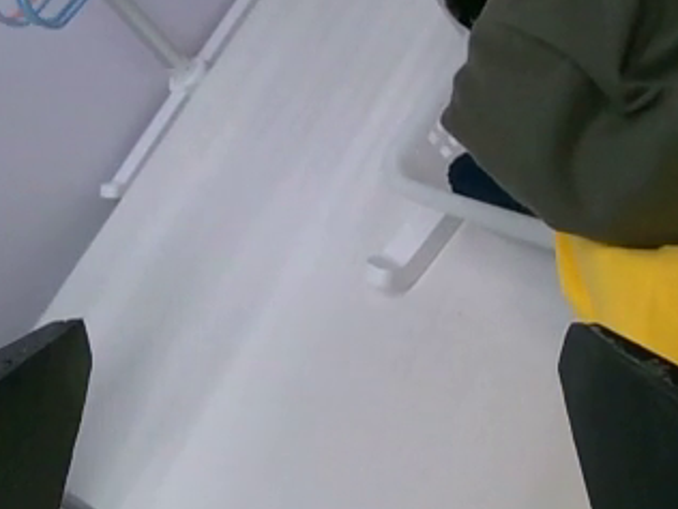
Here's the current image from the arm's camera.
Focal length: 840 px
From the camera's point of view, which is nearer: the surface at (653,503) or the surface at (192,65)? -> The surface at (653,503).
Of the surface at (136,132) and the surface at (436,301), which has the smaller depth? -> The surface at (436,301).
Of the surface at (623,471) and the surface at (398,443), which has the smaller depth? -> The surface at (623,471).
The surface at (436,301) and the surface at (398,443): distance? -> 10.3 cm.
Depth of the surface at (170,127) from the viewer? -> 94.2 cm.
